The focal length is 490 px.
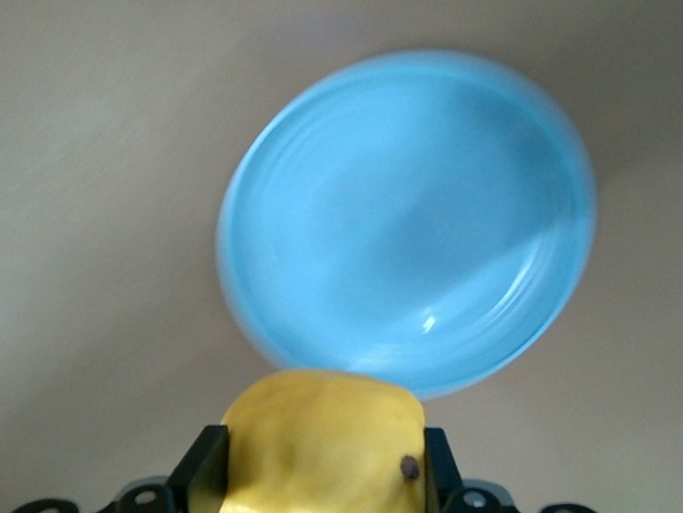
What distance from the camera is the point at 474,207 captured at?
272 mm

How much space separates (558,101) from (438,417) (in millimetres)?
222

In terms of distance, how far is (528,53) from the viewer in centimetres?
24.3

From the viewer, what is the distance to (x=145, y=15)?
235mm

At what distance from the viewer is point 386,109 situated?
0.821 ft

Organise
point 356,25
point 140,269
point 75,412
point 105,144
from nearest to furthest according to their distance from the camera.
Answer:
point 356,25, point 105,144, point 140,269, point 75,412

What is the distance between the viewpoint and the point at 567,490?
0.384 meters

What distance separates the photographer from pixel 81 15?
23.5 cm

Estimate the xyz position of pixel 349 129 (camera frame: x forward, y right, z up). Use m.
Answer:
(0.255, 0.004, 0.065)

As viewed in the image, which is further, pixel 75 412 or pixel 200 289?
pixel 75 412

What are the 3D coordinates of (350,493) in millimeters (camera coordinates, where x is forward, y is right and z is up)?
(127, 2, -63)

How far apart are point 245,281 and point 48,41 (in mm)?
151

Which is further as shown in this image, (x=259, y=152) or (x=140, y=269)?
(x=140, y=269)

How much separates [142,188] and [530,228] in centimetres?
21.8

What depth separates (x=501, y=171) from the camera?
262mm

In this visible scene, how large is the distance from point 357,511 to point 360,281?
176 millimetres

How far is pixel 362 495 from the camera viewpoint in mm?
127

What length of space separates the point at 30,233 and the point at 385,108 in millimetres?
210

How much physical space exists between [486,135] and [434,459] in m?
0.180

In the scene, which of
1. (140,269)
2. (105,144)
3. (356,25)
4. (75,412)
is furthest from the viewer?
(75,412)

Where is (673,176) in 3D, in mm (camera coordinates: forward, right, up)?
(271, 190, 46)

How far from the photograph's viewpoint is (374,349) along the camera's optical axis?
0.313 meters

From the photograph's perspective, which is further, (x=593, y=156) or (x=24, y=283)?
(x=24, y=283)
